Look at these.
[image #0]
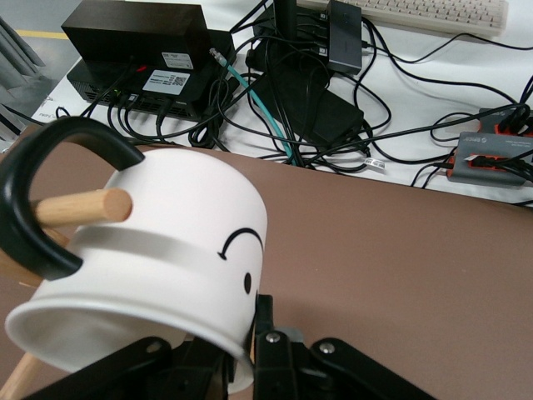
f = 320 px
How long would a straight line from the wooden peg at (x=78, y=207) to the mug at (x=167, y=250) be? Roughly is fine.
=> 3 centimeters
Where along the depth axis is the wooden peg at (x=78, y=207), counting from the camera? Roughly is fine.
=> 9 centimeters
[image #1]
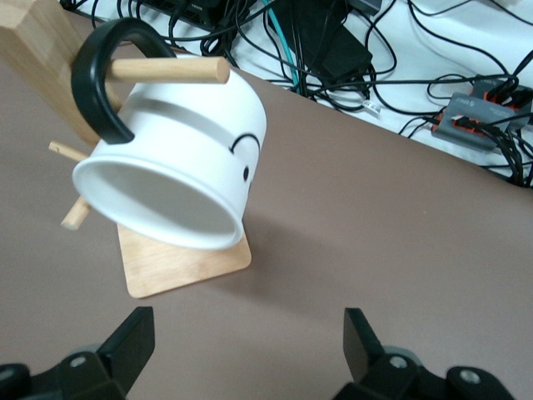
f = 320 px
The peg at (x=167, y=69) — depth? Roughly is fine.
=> 13 centimeters
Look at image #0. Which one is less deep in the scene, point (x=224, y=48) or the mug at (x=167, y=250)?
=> the mug at (x=167, y=250)
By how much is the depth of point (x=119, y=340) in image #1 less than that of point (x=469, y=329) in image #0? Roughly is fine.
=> 24 centimeters
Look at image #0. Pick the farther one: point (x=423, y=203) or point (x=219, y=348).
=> point (x=423, y=203)
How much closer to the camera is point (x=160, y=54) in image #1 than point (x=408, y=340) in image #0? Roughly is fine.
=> 19 centimeters
